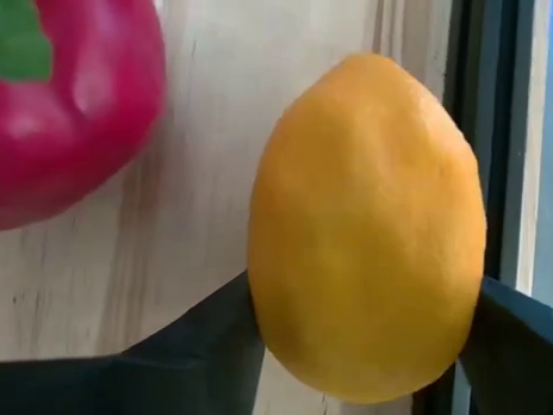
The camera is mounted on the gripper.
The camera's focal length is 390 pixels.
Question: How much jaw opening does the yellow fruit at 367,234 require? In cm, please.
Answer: Around 4.8 cm, I'd say.

